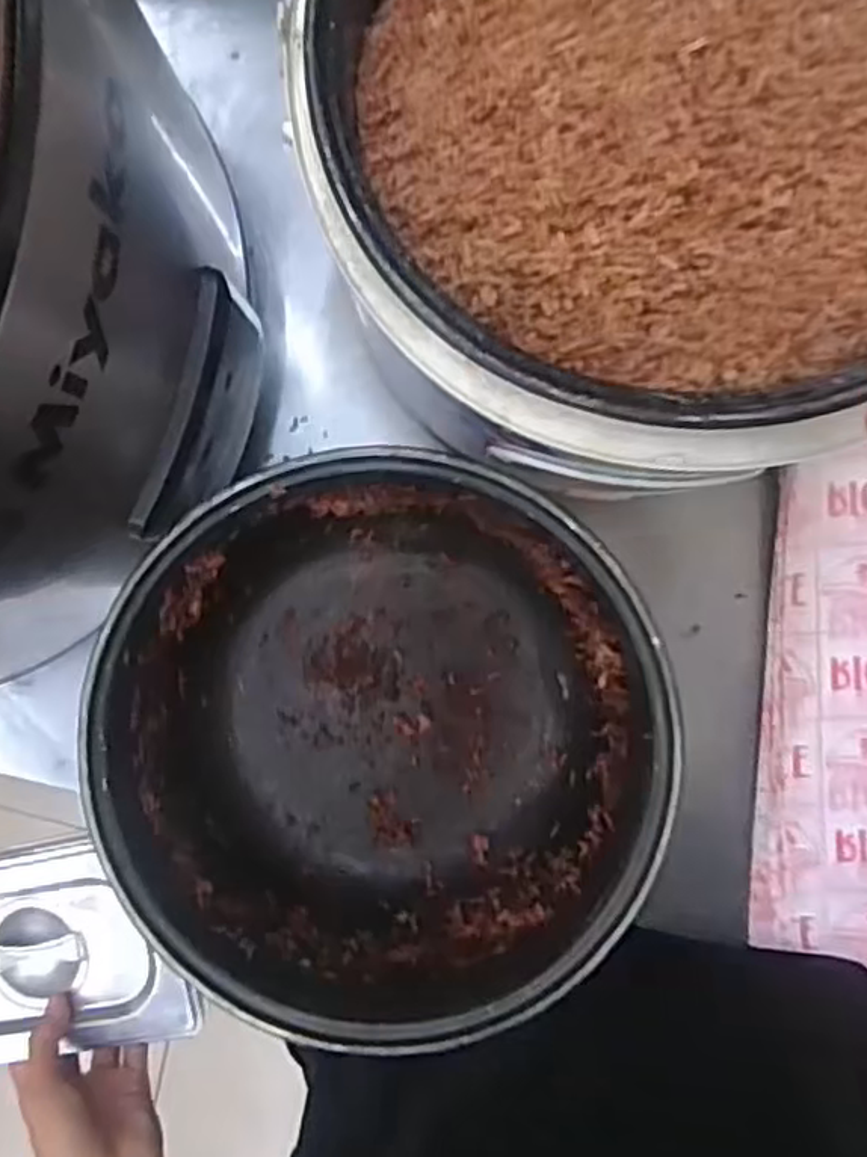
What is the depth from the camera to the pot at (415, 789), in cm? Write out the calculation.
Edge pixels: (377, 448), (377, 1055)
Physical span across the line of sight ≈ 28.4 cm
Span in pixels = 1055 - 448 = 607 px
Focal length ≈ 910 px
Distance from the camera = focal length · physical span / span in pixels = 910 · 28.4 / 607 = 42.6 cm
